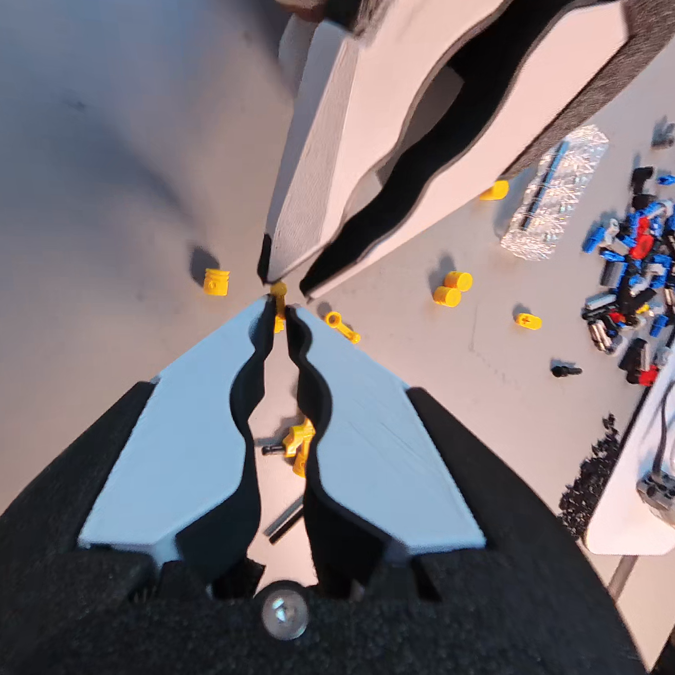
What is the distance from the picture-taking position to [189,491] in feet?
0.224

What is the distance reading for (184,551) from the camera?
61 mm

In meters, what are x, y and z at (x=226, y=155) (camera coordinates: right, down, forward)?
(-0.045, -0.072, 0.160)

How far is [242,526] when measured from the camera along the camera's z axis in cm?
6.9

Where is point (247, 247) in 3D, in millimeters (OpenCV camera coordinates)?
(-40, -38, 173)

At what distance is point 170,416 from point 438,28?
0.096 m

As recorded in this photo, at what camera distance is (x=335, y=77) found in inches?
3.44

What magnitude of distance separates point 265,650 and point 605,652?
4.3 cm

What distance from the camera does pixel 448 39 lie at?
91mm

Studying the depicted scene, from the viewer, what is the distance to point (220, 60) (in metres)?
0.151

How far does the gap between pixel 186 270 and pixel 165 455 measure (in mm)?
105

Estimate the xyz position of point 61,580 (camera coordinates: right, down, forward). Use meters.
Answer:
(-0.040, 0.034, 0.053)

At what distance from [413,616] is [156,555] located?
37 mm

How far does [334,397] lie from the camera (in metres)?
0.093

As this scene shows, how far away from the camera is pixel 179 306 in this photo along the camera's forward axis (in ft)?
0.537

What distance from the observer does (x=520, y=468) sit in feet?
0.991
